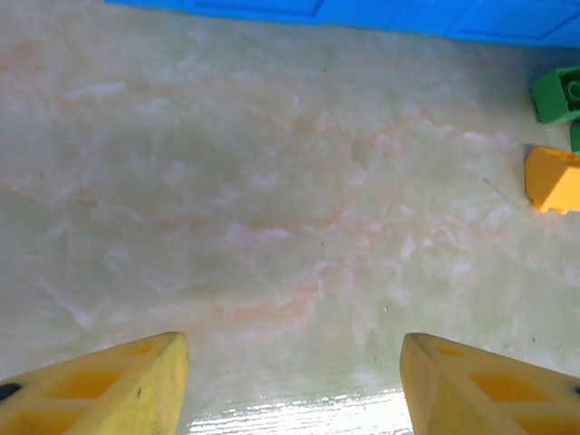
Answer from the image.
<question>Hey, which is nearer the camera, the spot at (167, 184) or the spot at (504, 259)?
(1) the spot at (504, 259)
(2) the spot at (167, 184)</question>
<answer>2</answer>
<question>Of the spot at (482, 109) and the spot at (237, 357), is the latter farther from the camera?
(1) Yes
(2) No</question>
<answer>2</answer>
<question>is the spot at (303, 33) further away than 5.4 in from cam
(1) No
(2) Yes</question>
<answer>2</answer>
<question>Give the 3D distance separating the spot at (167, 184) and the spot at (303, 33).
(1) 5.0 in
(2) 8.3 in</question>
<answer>1</answer>
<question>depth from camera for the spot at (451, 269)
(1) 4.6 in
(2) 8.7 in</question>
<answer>2</answer>
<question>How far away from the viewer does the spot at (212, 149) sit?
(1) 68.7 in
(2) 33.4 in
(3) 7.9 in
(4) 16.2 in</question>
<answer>3</answer>
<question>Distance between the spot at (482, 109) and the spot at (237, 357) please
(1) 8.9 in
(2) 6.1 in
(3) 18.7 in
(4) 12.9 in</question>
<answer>1</answer>
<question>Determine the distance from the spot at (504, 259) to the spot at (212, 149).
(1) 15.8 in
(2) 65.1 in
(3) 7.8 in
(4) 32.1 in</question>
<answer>3</answer>
